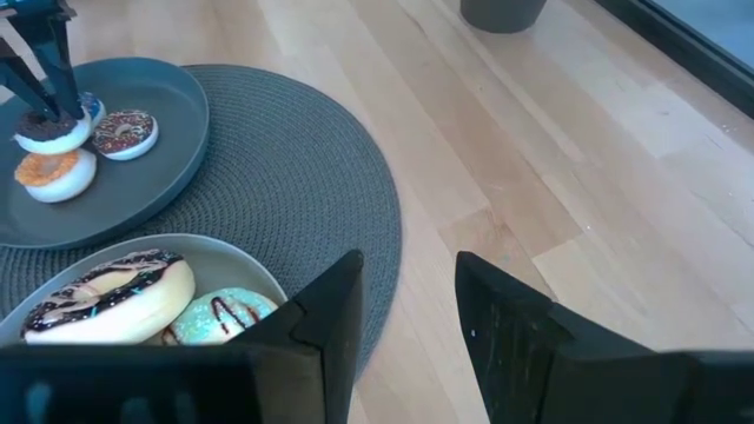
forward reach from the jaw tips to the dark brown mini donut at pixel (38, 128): 7 in
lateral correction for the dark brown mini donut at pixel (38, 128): 10 in left
